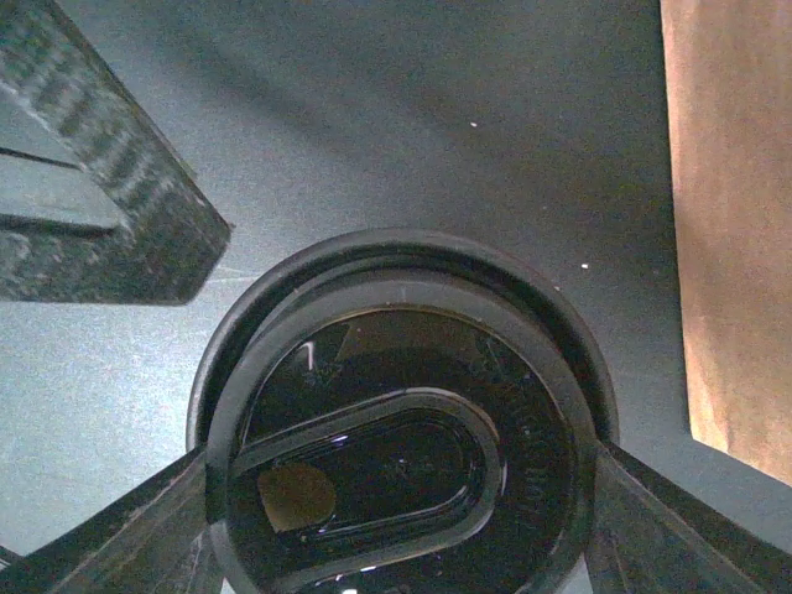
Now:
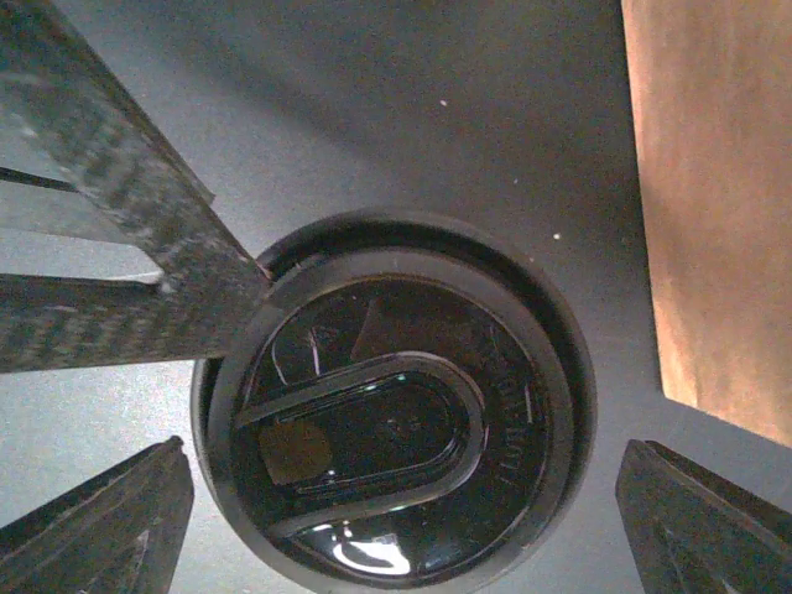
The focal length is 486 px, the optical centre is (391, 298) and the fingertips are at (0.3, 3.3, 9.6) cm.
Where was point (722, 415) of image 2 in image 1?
[755, 464]
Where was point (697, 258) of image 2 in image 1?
[734, 296]
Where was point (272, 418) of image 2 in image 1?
[272, 463]
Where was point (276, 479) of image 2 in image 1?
[277, 526]
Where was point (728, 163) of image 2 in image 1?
[772, 200]
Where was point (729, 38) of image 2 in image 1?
[780, 70]
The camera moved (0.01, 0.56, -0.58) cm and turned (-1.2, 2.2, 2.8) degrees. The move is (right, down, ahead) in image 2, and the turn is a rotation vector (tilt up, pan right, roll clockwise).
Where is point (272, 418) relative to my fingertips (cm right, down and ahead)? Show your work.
In image 1: (272, 463)
Lens distortion: small
Corrected for the turn = (272, 463) rotated by (1.2, -2.2, -2.8) degrees = (261, 459)
Shift in y = 459 - 418 = 41 px
Pixels from centre = 459 - 298 = 161 px
Depth = (focal length × move down - pixels from centre × move ahead) / shift = (486 × 0.56 - 161 × (-0.58)) / 41 = (272.16 - (-93.38)) / 41 = 365.54 / 41 = 8.9 cm
Right of the camera = (x - centre x) × depth / focal length = (272 - 391) × 8.9 / 486 = -2.2 cm
Down from the camera = (y - centre y) × depth / focal length = (418 - 298) × 8.9 / 486 = 2.2 cm
From the fingertips = (right, down, depth) - fingertips = (-2.2, 2.2, 8.9) - (0.3, 3.3, 9.6) = (-2.5, -1.1, -0.7) cm
Between the fingers? maybe
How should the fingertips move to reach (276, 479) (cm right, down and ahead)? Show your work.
In image 1: (277, 526)
Lens distortion: small
Corrected for the turn = (277, 526) rotated by (1.2, -2.2, -2.8) degrees = (269, 521)
Shift in y = 521 - 479 = 42 px
Pixels from centre = 521 - 298 = 223 px
Depth = (focal length × move down - pixels from centre × move ahead) / shift = (486 × 0.56 - 223 × (-0.58)) / 42 = (272.16 - (-129.34)) / 42 = 401.5 / 42 = 9.6 cm
Right of the camera = (x - centre x) × depth / focal length = (276 - 391) × 9.6 / 486 = -2.3 cm
Down from the camera = (y - centre y) × depth / focal length = (479 - 298) × 9.6 / 486 = 3.6 cm
From the fingertips = (right, down, depth) - fingertips = (-2.3, 3.6, 9.6) - (0.3, 3.3, 9.6) = (-2.6, 0.3, 0.0) cm
Between the fingers? maybe
